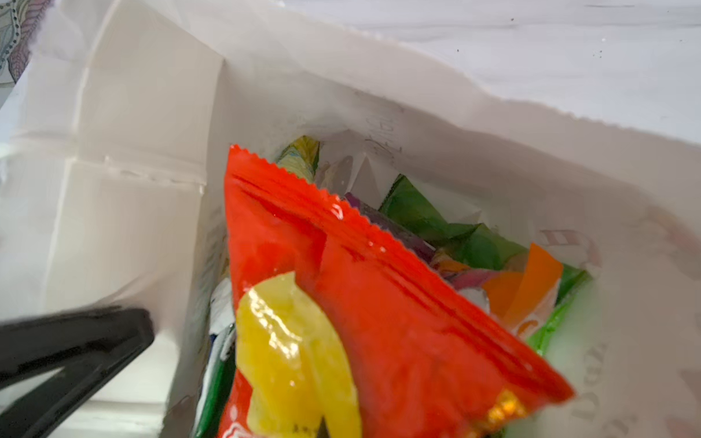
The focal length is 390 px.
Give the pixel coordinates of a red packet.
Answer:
[397, 340]

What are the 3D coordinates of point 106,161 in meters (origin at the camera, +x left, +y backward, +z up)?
(0.066, -0.105, 0.015)

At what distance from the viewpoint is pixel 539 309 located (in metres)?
0.15

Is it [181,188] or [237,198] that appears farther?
[181,188]

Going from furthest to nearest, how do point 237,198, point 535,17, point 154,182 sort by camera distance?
point 535,17 → point 154,182 → point 237,198

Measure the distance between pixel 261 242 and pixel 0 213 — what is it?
0.06 meters

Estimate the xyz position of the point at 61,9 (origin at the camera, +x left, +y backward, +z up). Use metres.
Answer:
(0.066, -0.087, 0.045)

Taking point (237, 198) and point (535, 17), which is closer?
point (237, 198)

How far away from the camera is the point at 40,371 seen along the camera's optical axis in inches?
3.83

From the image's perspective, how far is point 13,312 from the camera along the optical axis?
97 mm

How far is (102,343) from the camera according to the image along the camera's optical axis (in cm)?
10.8

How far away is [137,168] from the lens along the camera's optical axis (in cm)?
11.3

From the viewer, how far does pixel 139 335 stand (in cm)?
11.6

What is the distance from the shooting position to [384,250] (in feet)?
0.28

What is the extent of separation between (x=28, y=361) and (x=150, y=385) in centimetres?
4.0

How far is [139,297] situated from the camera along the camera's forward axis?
11.9cm

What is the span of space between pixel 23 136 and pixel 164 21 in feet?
0.15

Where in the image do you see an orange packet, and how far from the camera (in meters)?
[529,279], 0.147 meters

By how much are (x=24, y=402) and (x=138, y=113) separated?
0.268ft

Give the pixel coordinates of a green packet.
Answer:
(431, 228)
